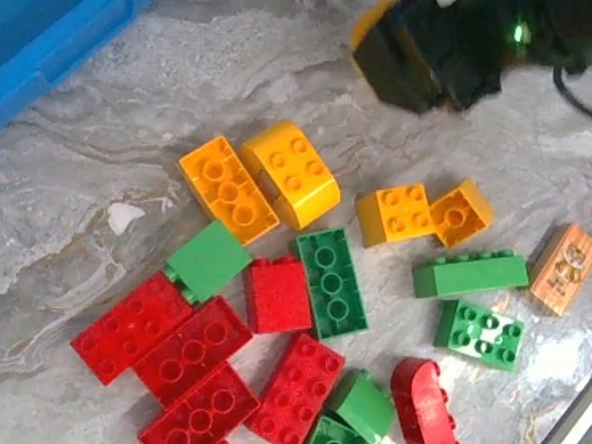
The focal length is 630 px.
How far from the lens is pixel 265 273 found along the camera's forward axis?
1.185 ft

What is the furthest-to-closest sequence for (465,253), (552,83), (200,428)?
(552,83) > (465,253) > (200,428)

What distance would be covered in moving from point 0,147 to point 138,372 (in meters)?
0.157

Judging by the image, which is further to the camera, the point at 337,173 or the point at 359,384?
the point at 337,173

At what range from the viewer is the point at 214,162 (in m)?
0.370

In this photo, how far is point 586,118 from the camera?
18.48 inches

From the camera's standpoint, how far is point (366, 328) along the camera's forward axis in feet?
1.244

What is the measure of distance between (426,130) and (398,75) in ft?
0.318

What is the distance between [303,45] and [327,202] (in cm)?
11.8

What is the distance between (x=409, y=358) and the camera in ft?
1.310

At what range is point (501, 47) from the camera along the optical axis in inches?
11.57

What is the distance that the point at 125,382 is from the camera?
14.28 inches

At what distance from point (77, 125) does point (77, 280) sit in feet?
0.311

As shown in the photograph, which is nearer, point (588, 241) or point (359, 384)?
point (359, 384)

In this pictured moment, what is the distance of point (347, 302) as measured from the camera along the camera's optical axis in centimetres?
38.9

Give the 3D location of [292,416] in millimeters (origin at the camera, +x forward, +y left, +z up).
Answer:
(361, 2, -110)

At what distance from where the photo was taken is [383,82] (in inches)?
14.29

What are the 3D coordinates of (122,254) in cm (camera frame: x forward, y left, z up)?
(37.4, 10.5, -2.0)

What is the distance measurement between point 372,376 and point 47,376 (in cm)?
19.5

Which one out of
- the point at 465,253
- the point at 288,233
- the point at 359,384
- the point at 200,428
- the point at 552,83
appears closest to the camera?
the point at 200,428

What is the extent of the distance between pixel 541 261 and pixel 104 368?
292 millimetres

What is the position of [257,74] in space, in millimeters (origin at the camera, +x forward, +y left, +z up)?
(412, 26, 98)

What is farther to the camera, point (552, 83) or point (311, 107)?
point (552, 83)
